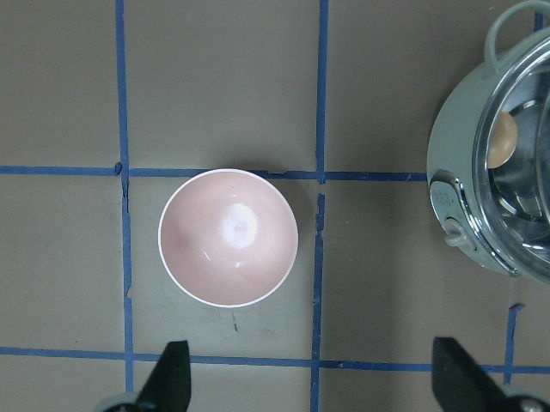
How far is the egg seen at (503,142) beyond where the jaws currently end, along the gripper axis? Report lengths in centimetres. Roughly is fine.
24 centimetres

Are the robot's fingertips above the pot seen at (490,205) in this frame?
no

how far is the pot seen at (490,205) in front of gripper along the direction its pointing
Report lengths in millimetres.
196 millimetres

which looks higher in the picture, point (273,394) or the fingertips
the fingertips

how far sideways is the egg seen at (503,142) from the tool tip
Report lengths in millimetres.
209 millimetres right

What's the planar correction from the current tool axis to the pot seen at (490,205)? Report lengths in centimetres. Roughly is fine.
18 centimetres right and 4 centimetres up

